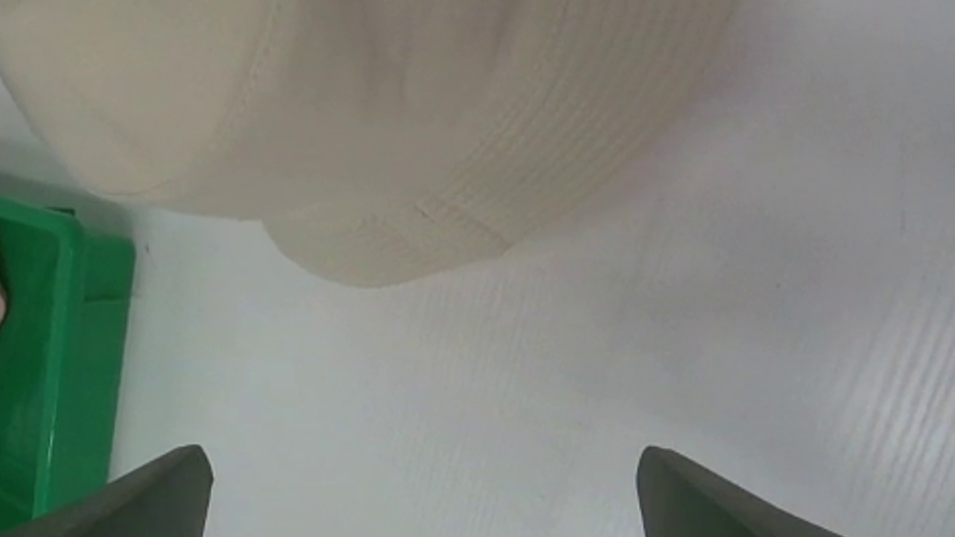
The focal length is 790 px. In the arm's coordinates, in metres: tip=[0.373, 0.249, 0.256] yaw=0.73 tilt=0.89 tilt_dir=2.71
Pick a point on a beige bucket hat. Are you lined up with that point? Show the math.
Beige bucket hat: pixel (393, 69)
Spot straight below the gripper: (651, 360)
Error right in the image ≈ -0.038 m
Error up in the image ≈ 0.092 m
Image right, in the arm's axes = (cos(yaw), sin(yaw)) = (cos(0.73), sin(0.73)) = (0.745, 0.667)
Image up, in the arm's axes = (-sin(yaw), cos(yaw)) = (-0.667, 0.745)
Move = error right * image right + error up * image up = -0.038 * (0.745, 0.667) + 0.092 * (-0.667, 0.745) = (-0.090, 0.043) m
Target = tip + move = (0.373, 0.249) + (-0.090, 0.043) = (0.283, 0.292) m
Length of the move = sqrt((-0.090)^2 + 0.043^2) = 0.100 m
Lined up (within 0.02 m)? 0.100 >= 0.02, so no
